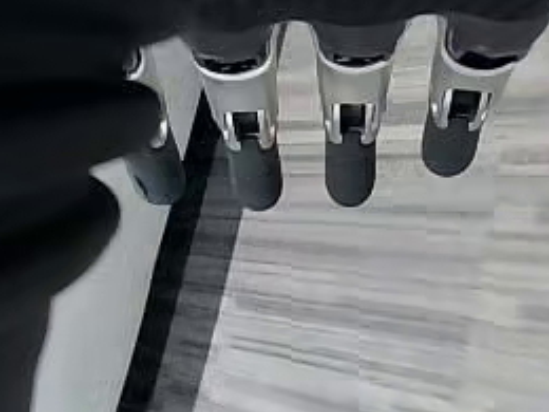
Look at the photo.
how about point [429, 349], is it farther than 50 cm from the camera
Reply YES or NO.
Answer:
YES
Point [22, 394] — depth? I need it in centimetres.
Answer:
about 11.3 cm
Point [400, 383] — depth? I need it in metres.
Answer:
about 0.691 m
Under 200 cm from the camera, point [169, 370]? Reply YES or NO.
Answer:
YES
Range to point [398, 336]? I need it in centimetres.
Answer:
about 70.7 cm
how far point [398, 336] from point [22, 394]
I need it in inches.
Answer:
about 24.8 in
